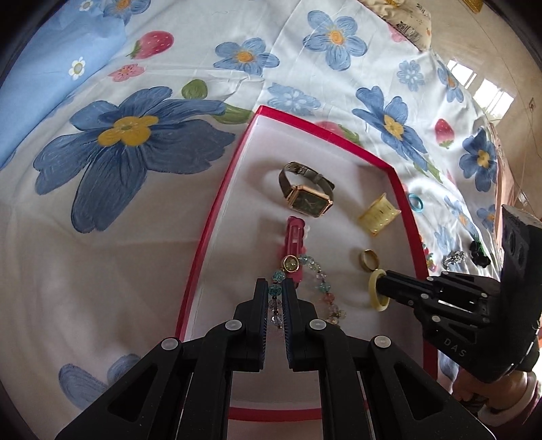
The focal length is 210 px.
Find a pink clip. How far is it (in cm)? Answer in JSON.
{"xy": [294, 246], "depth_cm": 15.6}
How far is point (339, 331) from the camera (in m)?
0.07
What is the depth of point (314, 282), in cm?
15.5
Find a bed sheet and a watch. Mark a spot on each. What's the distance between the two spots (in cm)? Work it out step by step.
Bed sheet: pixel (108, 193), depth ≈ 15.4 cm
Watch: pixel (304, 199), depth ≈ 17.9 cm
Offset across the image ≈ 18.9 cm
Depth offset = 17.9 - 15.4 = 2.5 cm
Straight-line distance = sqrt(offset across the image^2 + depth offset^2) = sqrt(18.9^2 + 2.5^2) = 19.1 cm
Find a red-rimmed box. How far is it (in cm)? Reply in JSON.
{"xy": [241, 240], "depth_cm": 15.4}
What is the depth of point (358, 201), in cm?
23.0
